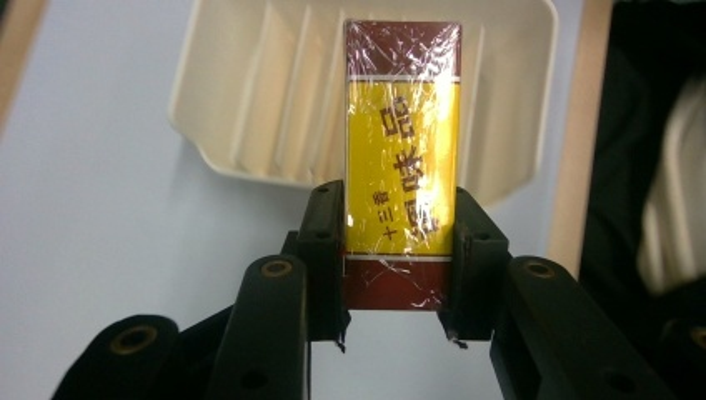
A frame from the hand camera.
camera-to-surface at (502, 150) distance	0.27 metres
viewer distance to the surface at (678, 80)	0.35 metres
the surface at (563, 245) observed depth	0.30 metres
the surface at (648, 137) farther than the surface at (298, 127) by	0.08 metres
